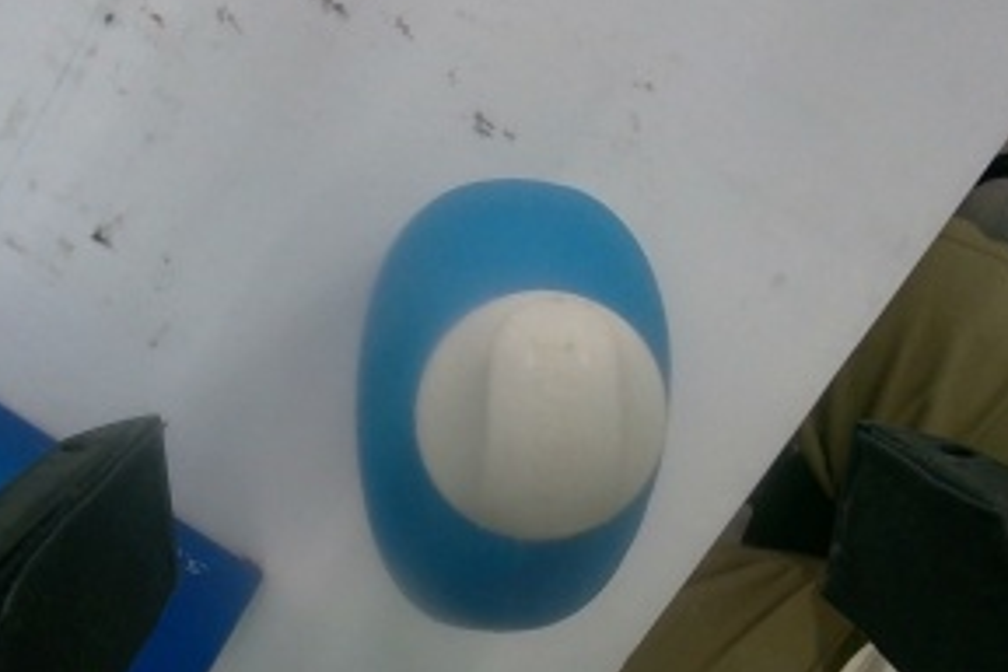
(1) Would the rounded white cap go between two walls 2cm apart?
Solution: no
